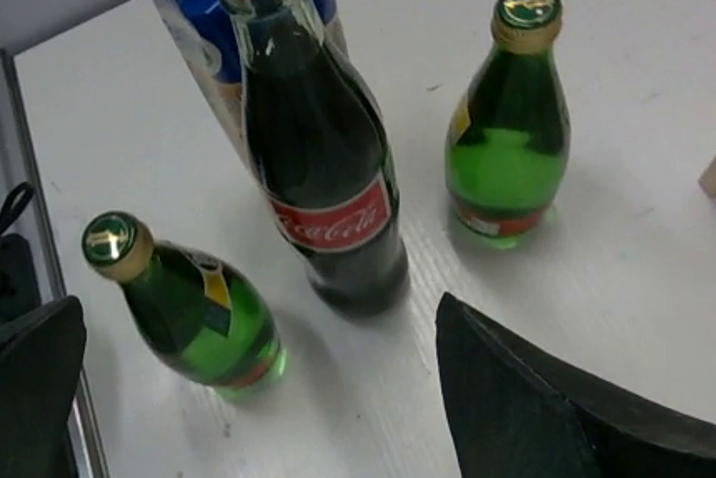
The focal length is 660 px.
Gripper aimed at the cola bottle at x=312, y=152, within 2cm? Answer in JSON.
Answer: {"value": false}
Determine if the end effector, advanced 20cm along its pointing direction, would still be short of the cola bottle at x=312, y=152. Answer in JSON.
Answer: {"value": false}
